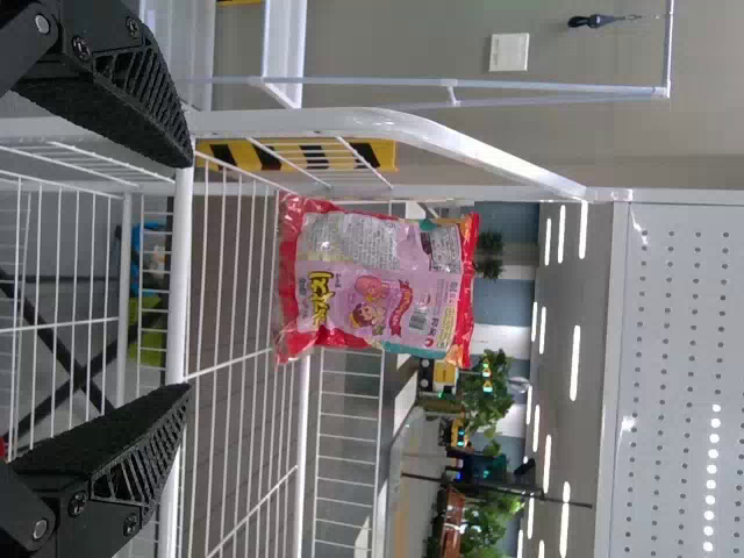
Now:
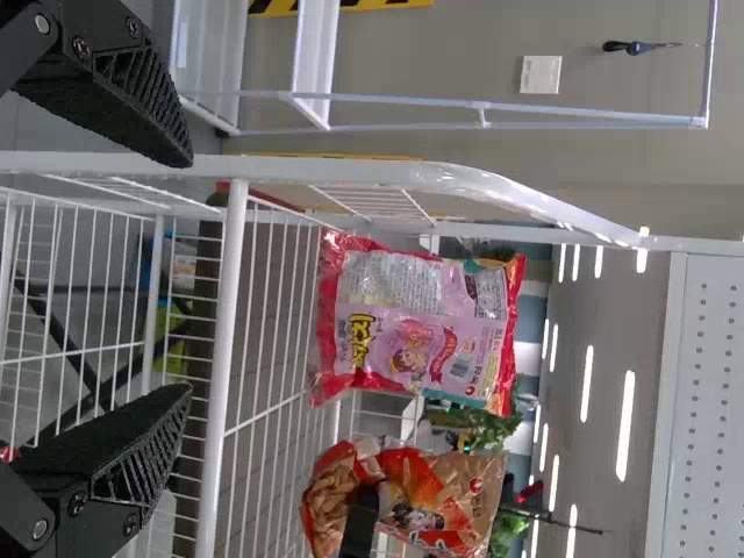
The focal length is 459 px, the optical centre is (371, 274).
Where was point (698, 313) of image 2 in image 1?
[640, 259]
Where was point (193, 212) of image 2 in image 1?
[161, 188]
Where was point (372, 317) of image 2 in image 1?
[330, 274]
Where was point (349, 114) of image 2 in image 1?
[322, 99]
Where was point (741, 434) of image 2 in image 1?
[681, 369]
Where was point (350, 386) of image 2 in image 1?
[315, 344]
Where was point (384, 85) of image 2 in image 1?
[356, 69]
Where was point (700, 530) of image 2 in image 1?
[647, 461]
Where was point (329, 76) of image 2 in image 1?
[300, 59]
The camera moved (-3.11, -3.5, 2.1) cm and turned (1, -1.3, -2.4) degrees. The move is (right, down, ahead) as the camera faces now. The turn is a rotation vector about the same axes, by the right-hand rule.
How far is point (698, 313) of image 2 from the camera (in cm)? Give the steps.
Match in image 1: (640, 259)
Lens distortion: small
Corrected for the turn = (640, 259) rotated by (-1, 1.3, 2.4) degrees = (654, 279)
Shift in x = 654 − 698 = -44 px
Pixels from centre = 654 − 371 = 283 px
Depth = (focal length × move right − pixels from centre × move ahead) ÷ shift = (459 × (-3.11) − 283 × 2.1) ÷ (-44) = (-1427.49 − 594.3) ÷ (-44) = -2021.79 ÷ (-44) = 45.9 cm
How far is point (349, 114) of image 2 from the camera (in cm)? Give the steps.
Match in image 1: (322, 99)
Lens distortion: small
Corrected for the turn = (322, 99) rotated by (-1, 1.3, 2.4) degrees = (340, 107)
Shift in x = 340 − 349 = -9 px, too small to triangulate
Estimated depth ≈ 162.2 cm
